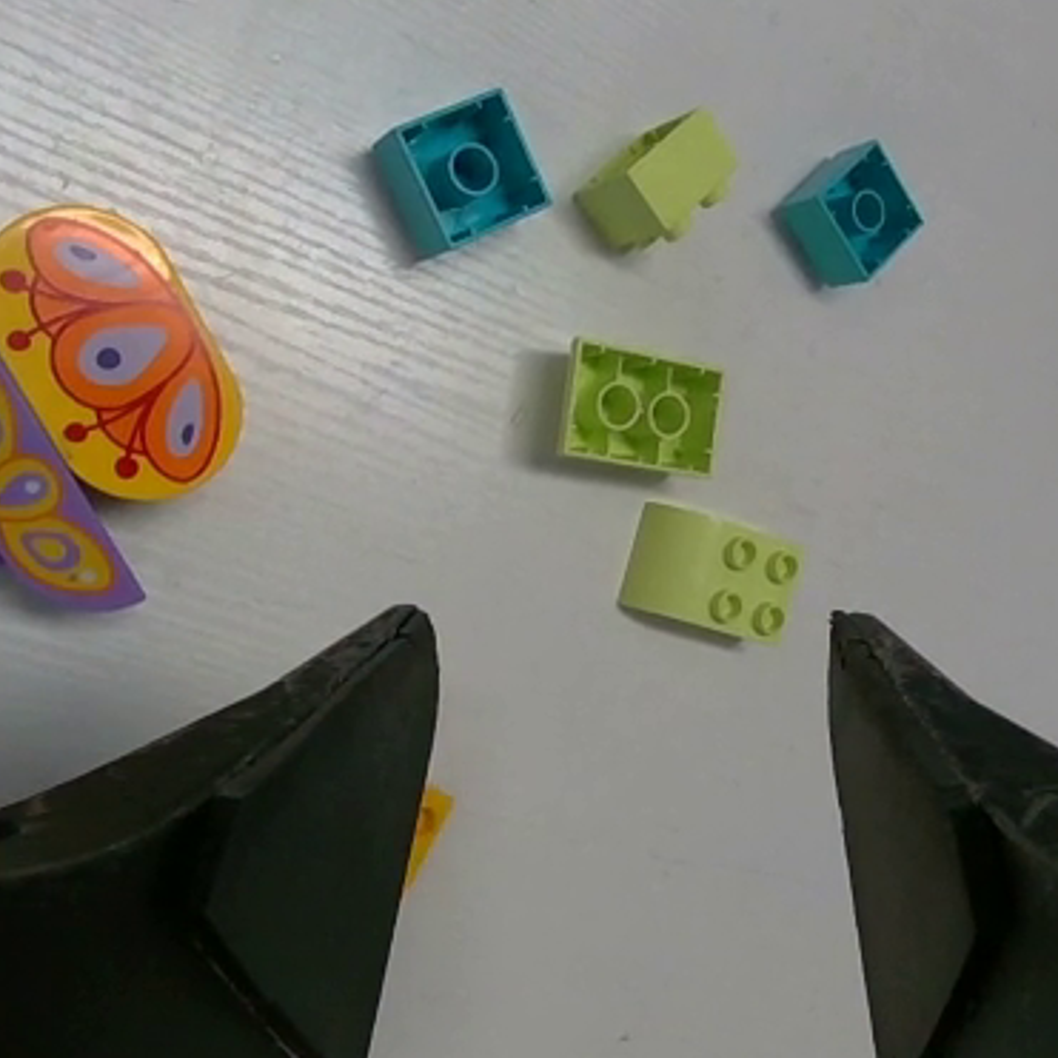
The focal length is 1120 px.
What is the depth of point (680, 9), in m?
0.333
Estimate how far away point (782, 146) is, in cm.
35.5
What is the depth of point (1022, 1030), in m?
0.067
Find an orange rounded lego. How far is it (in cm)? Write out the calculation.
Pixel: (98, 329)
Opposite edges: (25, 215), (195, 485)
Size in the image = sqrt((195 - 25)^2 + (485 - 215)^2) = 319 px
True size ≈ 6.3 cm
Depth = focal length * true size / size in the image = 1120 * 6.3 / 319 = 22.1 cm
